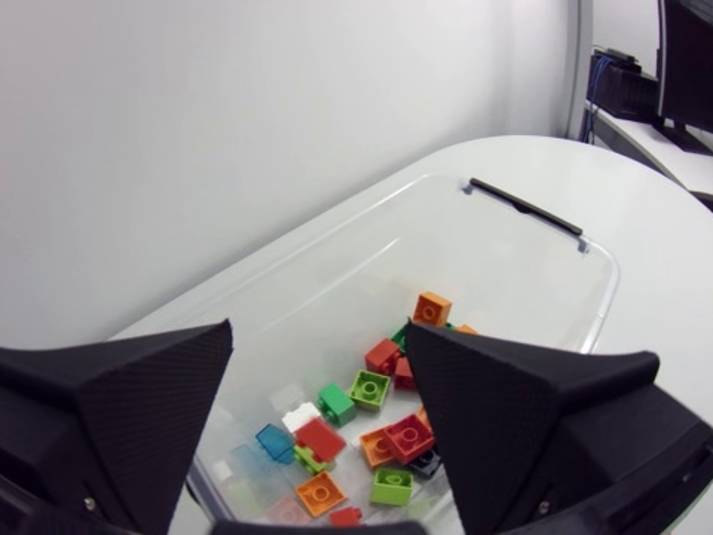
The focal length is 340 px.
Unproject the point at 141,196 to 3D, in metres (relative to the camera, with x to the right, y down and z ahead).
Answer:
(-0.259, -0.083, 0.342)

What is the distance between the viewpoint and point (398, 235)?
0.927ft

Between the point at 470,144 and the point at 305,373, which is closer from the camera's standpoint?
the point at 305,373

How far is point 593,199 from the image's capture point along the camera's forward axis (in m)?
0.540

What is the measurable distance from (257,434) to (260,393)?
5.4 cm

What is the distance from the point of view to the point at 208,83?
329mm

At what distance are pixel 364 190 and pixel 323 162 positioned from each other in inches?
4.24

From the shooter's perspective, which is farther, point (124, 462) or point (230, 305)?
point (230, 305)

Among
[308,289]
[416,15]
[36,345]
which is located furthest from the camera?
[416,15]

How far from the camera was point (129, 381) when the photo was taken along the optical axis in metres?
0.048

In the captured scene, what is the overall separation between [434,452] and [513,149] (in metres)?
0.692

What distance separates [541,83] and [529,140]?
0.533 m

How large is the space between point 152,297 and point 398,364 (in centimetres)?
35.2

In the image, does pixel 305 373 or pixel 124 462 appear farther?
pixel 305 373

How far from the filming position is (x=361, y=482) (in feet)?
0.840

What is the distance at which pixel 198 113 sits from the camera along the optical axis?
340 mm

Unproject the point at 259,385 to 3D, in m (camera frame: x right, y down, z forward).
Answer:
(-0.073, 0.092, 0.241)

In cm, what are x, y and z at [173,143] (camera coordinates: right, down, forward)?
(-21.6, -14.6, 33.7)

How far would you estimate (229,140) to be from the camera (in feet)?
1.280

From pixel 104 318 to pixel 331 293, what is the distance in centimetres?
35.8

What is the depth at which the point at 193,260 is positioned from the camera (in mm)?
443

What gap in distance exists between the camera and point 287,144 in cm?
45.7

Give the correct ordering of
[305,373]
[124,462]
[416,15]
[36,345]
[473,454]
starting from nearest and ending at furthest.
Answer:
1. [124,462]
2. [473,454]
3. [305,373]
4. [36,345]
5. [416,15]
